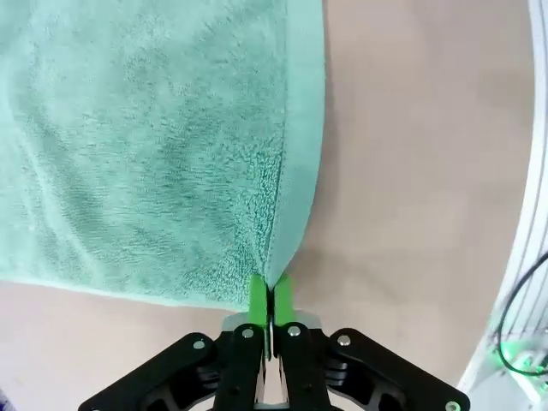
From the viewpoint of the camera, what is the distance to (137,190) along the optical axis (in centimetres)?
15.9

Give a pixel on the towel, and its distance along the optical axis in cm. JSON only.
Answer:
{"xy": [146, 145], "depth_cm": 15.1}

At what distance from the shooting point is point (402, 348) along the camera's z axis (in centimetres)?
18.0

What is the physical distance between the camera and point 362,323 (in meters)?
0.18

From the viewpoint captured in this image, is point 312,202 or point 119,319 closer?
point 312,202

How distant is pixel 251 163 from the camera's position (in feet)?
0.49

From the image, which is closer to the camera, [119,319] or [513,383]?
[119,319]

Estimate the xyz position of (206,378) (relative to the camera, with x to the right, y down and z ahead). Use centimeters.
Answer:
(-2.3, 5.9, 9.7)

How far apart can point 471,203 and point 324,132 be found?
0.298 feet

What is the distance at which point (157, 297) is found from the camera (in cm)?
18.1

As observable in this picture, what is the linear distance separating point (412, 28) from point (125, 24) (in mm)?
147

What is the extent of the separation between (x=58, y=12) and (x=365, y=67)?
0.597 feet

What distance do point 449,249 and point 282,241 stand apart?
9.6cm

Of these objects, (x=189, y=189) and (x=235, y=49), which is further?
(x=189, y=189)

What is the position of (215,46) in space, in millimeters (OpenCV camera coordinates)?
(-28, -78, 133)

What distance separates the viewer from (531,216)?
27.3cm

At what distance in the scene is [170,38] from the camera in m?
0.13

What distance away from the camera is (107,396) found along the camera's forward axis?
7.4 cm
